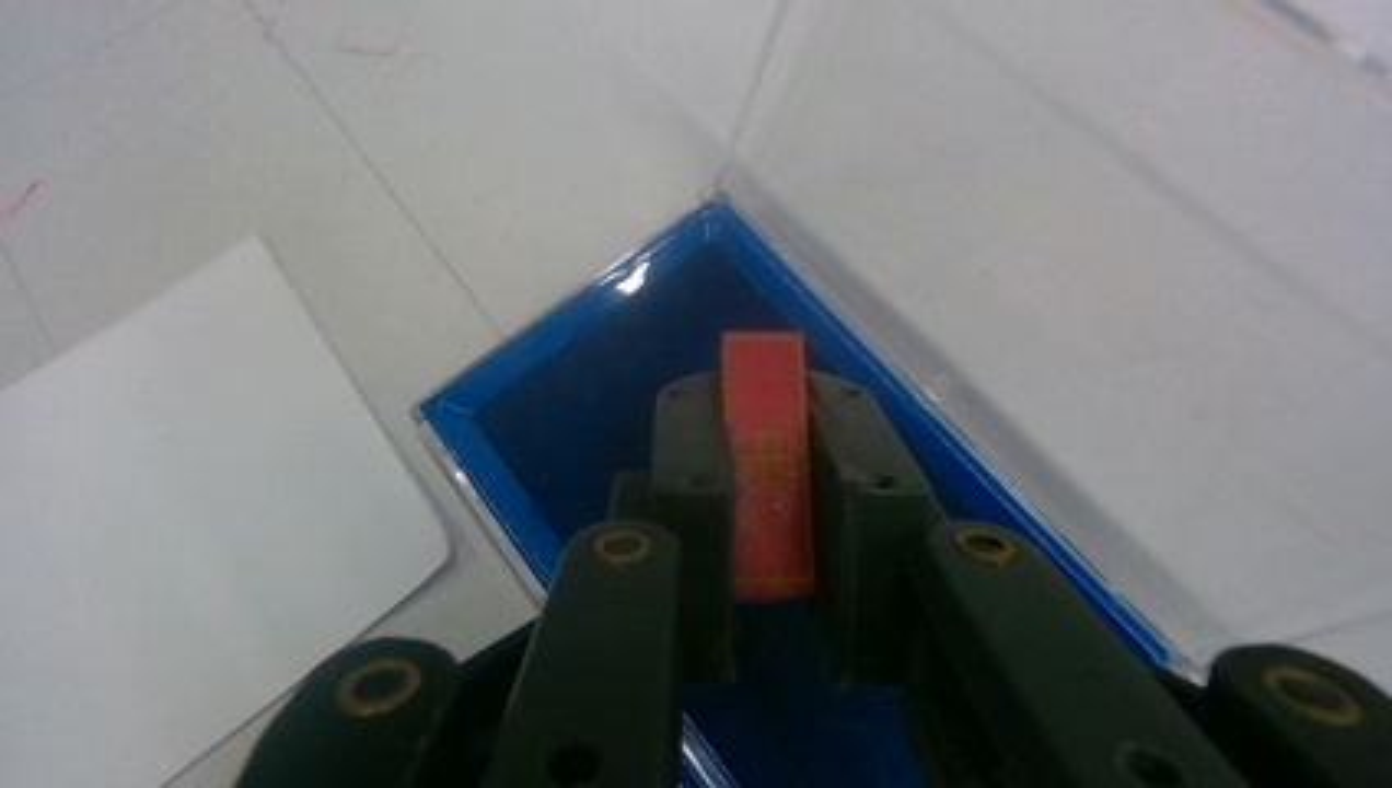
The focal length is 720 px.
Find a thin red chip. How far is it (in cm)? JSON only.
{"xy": [766, 464], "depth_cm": 9.1}
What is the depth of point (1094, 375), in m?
0.163
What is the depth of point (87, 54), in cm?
21.4
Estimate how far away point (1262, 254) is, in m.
0.171
